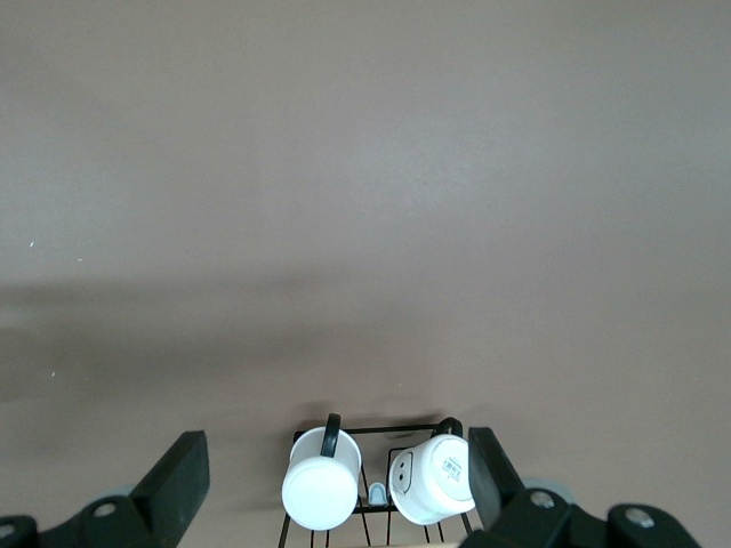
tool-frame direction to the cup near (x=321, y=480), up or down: down
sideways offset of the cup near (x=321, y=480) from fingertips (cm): 3.9 to the left
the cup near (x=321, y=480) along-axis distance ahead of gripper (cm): 30.9
